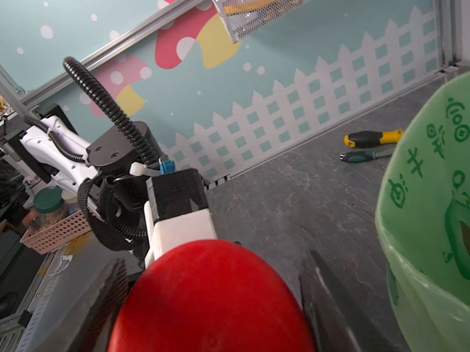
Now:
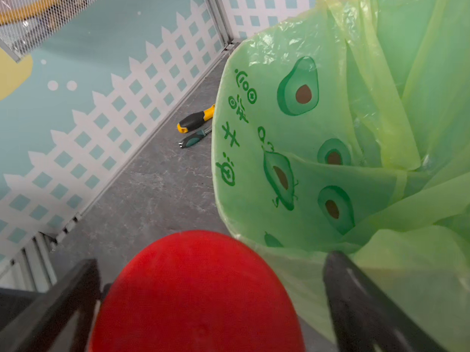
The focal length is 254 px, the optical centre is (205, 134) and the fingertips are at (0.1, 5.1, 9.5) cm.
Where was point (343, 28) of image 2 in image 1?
out of view
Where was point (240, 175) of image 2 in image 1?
[410, 205]
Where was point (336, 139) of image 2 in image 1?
out of view
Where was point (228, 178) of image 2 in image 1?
[397, 199]
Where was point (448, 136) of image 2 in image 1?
out of view
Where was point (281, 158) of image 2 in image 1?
out of view
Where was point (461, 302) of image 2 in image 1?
out of view
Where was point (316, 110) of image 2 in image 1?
out of view
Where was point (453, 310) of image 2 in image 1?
out of view
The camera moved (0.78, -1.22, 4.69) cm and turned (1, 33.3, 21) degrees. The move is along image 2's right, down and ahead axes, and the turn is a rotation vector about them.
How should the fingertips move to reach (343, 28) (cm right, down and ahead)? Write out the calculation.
Match in image 1: out of view, so can't triangulate
Estimated depth: about 23.4 cm
Right of the camera: about 12.7 cm
Down from the camera: about -9.2 cm
Offset = (right, down, depth) - fingertips = (12.7, -9.2, 23.4) - (0.1, 5.1, 9.5) = (12.6, -14.3, 13.9) cm
Would closing now pinch that exact spot? no
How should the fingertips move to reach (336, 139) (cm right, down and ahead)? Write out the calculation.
Match in image 1: out of view, so can't triangulate
Estimated depth: about 29.8 cm
Right of the camera = (x - centre x) * depth / focal length = (336 - 205) * 29.8 / 254 = 15.4 cm
Down from the camera = (y - centre y) * depth / focal length = (139 - 134) * 29.8 / 254 = 0.6 cm
Offset = (right, down, depth) - fingertips = (15.4, 0.6, 29.8) - (0.1, 5.1, 9.5) = (15.3, -4.5, 20.3) cm
Would closing now pinch that exact spot? no
